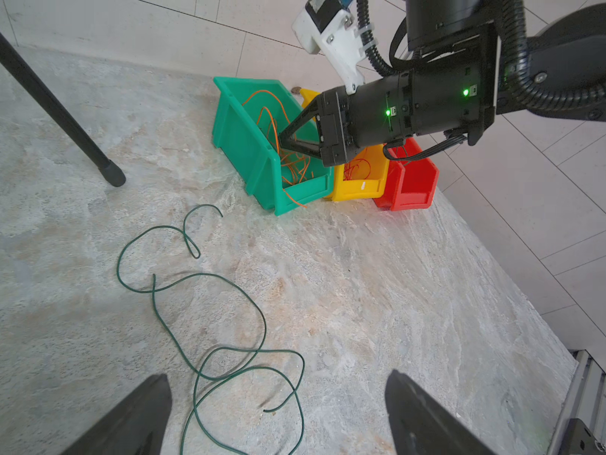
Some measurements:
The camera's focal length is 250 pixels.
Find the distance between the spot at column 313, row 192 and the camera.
Approximately 0.364 metres.
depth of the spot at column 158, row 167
Around 0.303 metres.
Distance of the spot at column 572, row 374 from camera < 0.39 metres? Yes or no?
no
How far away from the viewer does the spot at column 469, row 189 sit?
The camera is 0.666 metres from the spot at column 469, row 189.
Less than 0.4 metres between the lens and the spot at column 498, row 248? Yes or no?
no
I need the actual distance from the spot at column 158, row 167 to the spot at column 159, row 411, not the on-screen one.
Around 0.291 metres, point to point.
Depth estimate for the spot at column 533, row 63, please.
0.196 metres, roughly.
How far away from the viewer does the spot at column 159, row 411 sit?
Looks like 0.078 metres.
